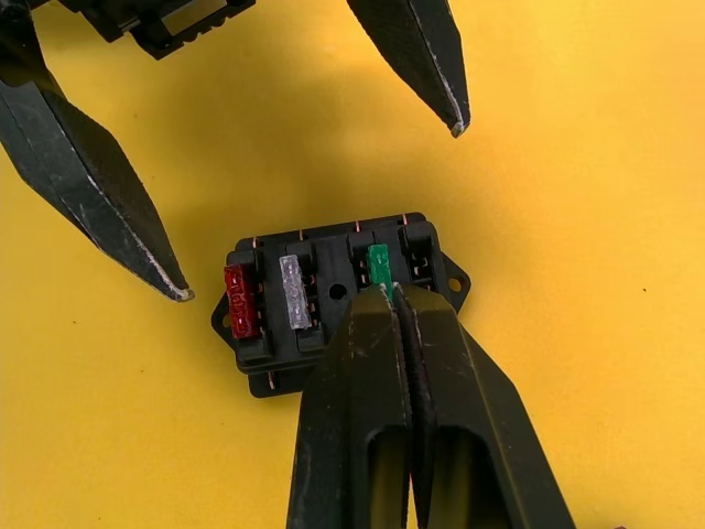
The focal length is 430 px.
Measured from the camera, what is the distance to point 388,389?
62mm

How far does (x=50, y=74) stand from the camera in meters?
0.109

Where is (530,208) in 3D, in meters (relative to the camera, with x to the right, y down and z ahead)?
(0.061, -0.018, 0.147)

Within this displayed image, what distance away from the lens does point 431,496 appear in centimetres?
6.3

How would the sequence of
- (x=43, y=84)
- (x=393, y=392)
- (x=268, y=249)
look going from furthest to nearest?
(x=268, y=249), (x=43, y=84), (x=393, y=392)

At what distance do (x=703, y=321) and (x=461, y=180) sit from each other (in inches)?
3.46

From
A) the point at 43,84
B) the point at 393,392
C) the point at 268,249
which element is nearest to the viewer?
the point at 393,392

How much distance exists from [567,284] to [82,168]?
0.138 m

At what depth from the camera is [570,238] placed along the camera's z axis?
0.470 feet

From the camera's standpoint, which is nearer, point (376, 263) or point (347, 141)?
point (376, 263)

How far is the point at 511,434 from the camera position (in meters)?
0.060

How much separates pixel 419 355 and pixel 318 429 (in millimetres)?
20

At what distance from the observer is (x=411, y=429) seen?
5.8 cm

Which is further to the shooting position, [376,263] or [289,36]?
[289,36]

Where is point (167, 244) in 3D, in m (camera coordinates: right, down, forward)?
(-0.043, -0.004, 0.101)

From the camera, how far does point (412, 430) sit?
0.207 feet

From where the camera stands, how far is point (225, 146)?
156mm

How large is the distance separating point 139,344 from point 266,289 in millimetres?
49

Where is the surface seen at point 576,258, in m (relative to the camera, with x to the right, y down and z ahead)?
(0.074, -0.001, 0.141)

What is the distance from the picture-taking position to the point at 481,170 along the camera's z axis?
0.151 meters

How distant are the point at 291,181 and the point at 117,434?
0.325ft

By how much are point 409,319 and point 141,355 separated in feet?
0.324
